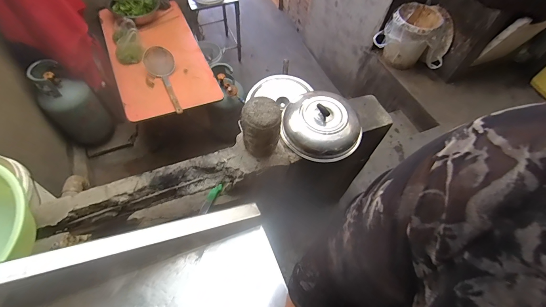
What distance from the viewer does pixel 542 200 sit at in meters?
0.12

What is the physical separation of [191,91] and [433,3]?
1743mm

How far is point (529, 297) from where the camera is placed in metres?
0.12

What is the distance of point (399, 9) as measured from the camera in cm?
191.7

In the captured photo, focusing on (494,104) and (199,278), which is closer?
(199,278)

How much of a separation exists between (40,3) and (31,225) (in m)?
1.45

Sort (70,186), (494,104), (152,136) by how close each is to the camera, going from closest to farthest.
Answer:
(70,186)
(494,104)
(152,136)

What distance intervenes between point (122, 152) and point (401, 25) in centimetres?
221.7

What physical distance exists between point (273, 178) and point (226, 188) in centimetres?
48.0

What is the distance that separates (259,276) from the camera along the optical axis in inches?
21.86

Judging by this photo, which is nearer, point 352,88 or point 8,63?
point 8,63

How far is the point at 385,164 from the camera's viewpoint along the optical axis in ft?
5.28

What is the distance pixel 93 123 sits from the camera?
79.01 inches

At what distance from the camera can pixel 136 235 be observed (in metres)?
0.46

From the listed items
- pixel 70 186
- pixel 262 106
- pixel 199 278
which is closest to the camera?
pixel 199 278

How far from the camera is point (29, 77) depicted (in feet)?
5.42

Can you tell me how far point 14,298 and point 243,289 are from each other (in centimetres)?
40.2

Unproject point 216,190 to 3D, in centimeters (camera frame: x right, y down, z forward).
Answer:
(-20.0, 13.2, 99.0)

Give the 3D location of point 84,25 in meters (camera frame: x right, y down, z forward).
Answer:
(-1.145, -0.779, 1.683)

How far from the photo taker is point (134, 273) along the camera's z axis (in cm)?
53.8

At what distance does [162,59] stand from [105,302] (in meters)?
1.65

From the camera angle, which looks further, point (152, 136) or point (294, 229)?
point (152, 136)

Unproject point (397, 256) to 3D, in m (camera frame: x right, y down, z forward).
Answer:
(0.082, 0.068, 0.182)
